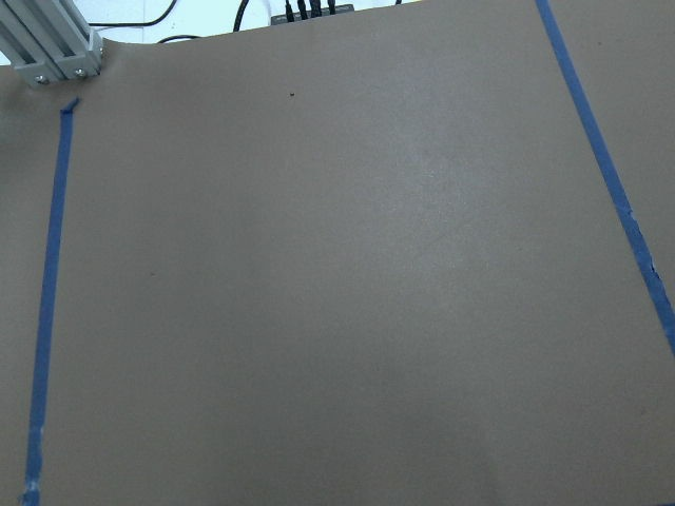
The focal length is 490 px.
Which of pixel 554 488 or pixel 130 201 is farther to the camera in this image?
pixel 130 201

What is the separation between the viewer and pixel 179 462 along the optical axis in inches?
11.32

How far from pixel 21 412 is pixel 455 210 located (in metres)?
0.31

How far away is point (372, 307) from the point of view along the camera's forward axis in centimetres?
31.5

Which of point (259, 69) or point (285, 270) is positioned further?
point (259, 69)

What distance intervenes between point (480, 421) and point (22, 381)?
0.948 feet

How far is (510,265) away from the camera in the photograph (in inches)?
12.52

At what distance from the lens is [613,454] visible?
0.27m

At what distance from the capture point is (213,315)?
1.055ft

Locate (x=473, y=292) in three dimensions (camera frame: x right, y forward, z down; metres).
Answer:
(0.086, 0.313, 0.026)

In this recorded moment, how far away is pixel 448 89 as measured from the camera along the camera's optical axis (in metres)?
0.38

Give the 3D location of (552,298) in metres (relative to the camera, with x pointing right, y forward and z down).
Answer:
(0.134, 0.307, 0.030)

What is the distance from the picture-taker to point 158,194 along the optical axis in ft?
1.19

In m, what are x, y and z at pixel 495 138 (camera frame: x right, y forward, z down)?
(0.114, 0.357, -0.083)

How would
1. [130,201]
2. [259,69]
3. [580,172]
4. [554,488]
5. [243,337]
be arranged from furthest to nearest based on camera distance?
1. [259,69]
2. [130,201]
3. [580,172]
4. [243,337]
5. [554,488]

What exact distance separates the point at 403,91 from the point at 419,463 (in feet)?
0.88

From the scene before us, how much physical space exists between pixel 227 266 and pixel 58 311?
0.12m

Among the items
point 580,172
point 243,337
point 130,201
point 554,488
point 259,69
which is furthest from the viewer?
point 259,69

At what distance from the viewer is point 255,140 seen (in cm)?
37.4

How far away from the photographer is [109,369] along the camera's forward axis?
1.028 feet

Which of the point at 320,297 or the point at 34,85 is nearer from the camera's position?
the point at 320,297

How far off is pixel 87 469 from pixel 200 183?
0.658 feet

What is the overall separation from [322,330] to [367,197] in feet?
0.33
